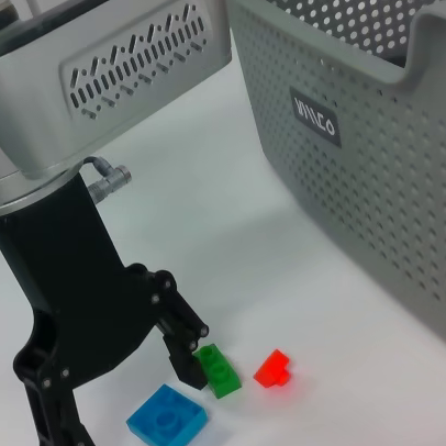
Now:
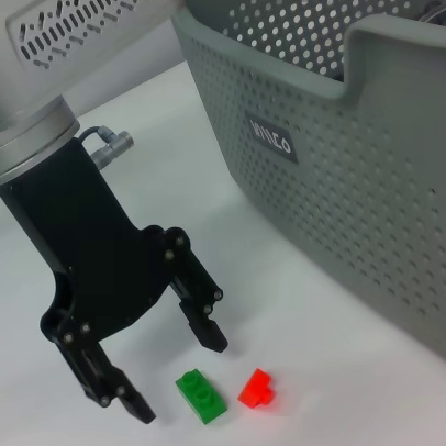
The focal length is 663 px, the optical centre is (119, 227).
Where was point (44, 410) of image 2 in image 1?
hidden
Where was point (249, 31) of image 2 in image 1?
[299, 5]
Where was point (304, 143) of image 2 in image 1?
[351, 126]
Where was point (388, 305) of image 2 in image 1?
[416, 299]
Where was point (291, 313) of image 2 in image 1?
[314, 298]
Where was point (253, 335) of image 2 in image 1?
[273, 316]
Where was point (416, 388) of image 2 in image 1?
[436, 384]
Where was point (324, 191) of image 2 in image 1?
[364, 178]
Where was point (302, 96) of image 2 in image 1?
[356, 77]
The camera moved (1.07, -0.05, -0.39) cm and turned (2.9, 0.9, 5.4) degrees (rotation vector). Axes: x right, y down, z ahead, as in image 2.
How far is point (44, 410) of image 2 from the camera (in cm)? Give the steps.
In image 1: hidden, so can't triangulate
Depth by eye ≈ 43.3 cm
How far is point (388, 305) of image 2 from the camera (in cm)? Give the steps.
In image 1: (416, 299)
Lens distortion: too large to triangulate
Depth by eye ≈ 35.8 cm
